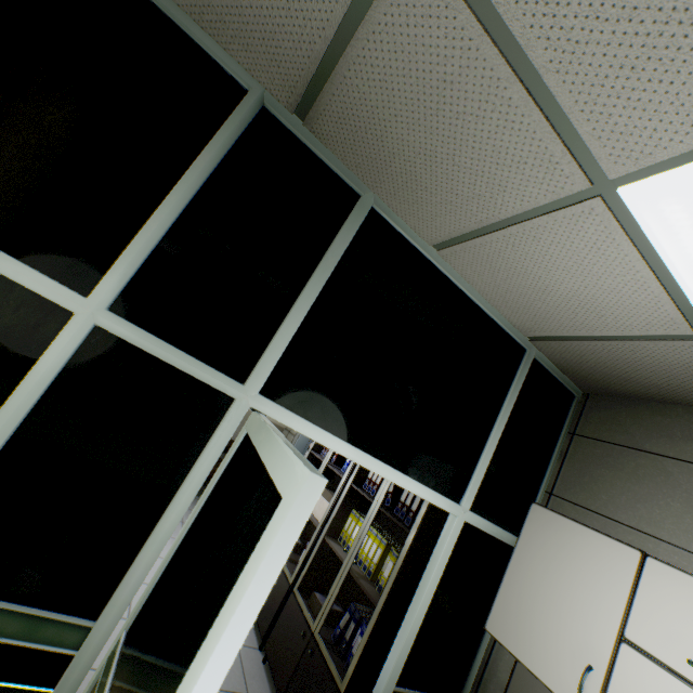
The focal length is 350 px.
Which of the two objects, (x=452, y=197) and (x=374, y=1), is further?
(x=452, y=197)

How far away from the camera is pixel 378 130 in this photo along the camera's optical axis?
4.98ft

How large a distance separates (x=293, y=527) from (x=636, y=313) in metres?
1.91

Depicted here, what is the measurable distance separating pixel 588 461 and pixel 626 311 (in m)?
1.28

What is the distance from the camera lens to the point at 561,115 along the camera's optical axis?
112cm

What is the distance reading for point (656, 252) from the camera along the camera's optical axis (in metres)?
1.39

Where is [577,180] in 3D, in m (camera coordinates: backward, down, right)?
(-1.27, -0.61, 0.85)

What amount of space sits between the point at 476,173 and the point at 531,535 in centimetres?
207

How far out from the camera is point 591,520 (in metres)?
2.27

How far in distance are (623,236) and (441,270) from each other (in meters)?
0.92

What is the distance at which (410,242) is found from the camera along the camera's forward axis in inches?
80.2

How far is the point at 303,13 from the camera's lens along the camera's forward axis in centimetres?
123

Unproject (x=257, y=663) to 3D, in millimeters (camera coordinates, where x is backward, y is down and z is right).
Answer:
(-3064, 2801, -790)

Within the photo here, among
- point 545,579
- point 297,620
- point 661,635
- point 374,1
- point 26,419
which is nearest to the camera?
point 374,1

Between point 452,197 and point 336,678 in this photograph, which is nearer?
point 452,197

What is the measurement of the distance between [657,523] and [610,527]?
9.8 inches

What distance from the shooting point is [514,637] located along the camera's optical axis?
1.90 meters

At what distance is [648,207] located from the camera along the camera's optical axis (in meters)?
1.23

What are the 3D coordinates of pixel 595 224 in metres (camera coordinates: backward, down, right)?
(-1.40, -0.49, 1.00)

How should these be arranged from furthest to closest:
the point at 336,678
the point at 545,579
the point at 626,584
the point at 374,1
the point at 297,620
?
the point at 297,620, the point at 336,678, the point at 545,579, the point at 626,584, the point at 374,1

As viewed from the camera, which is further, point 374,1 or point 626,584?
point 626,584

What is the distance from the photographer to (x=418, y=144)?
148 cm

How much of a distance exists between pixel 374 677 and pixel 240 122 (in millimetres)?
3482
